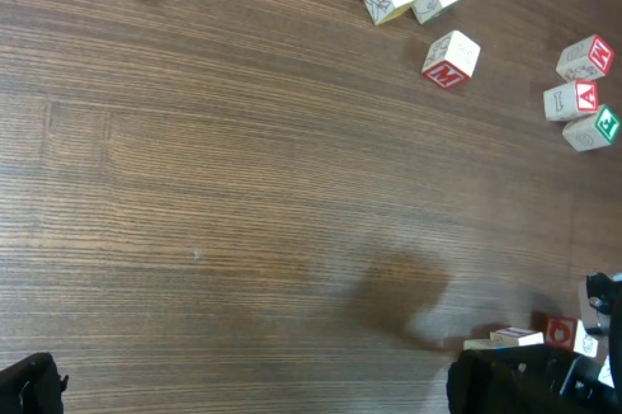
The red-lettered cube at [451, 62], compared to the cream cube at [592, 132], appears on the left side in the image.
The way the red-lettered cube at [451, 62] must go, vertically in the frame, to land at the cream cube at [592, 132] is down.
